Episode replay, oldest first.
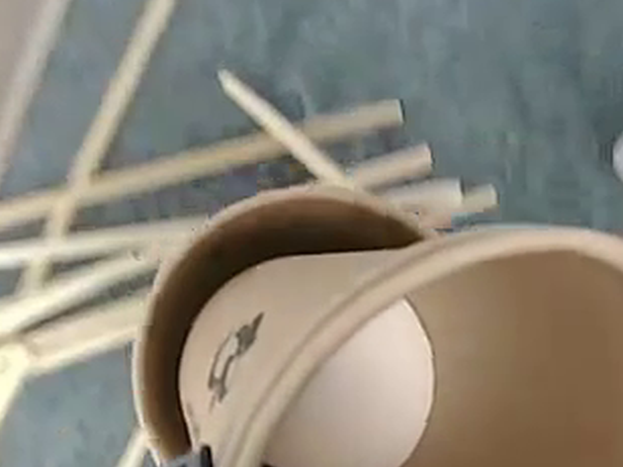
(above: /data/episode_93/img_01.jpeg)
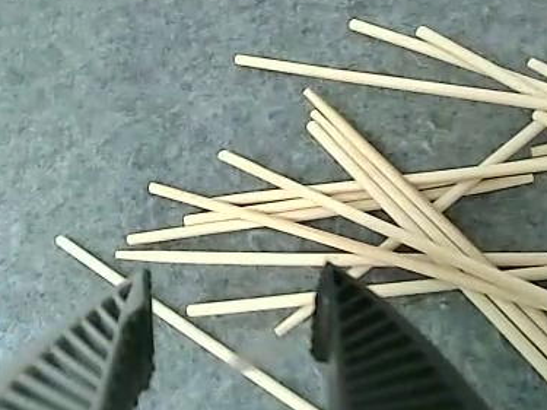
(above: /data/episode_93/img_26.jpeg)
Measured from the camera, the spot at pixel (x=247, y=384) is 11.8 inches away.
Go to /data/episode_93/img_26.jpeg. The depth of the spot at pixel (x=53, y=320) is 13.0 inches.
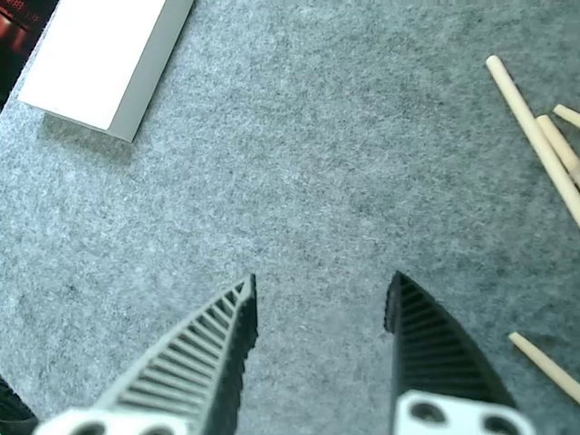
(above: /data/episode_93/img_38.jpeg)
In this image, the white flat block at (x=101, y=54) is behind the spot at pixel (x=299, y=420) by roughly 3.0 inches.
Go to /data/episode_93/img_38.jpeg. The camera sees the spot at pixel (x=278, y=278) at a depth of 8.4 inches.
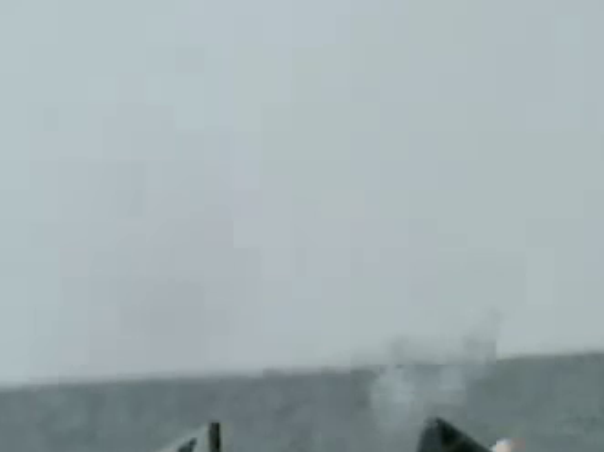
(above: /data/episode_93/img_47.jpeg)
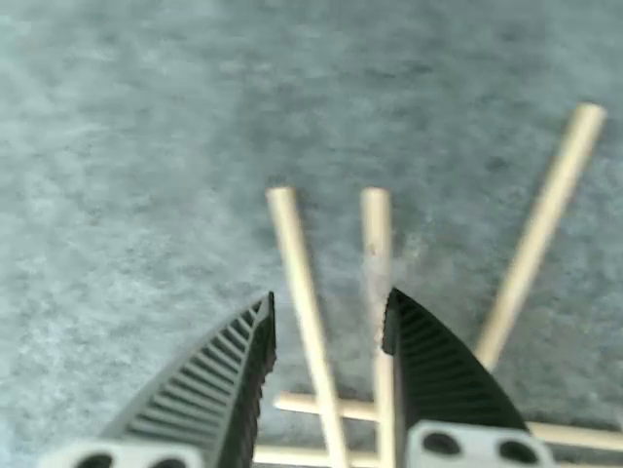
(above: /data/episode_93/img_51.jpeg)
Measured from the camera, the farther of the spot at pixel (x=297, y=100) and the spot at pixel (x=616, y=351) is the spot at pixel (x=616, y=351).
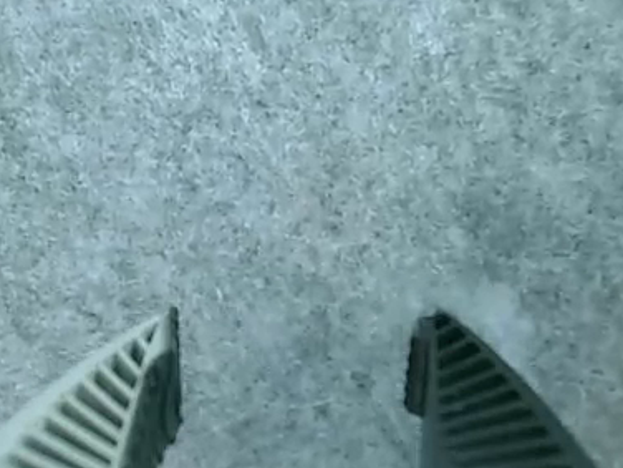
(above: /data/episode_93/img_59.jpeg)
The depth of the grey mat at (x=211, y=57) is 6.8 inches.
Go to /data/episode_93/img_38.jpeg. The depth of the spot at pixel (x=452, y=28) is 8.1 inches.
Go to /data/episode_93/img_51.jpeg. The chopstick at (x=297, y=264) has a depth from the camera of 5.4 inches.
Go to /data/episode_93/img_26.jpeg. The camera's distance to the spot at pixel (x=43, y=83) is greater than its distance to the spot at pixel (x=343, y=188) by 2.7 inches.
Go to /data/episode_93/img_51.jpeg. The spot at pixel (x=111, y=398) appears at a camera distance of 6.1 inches.
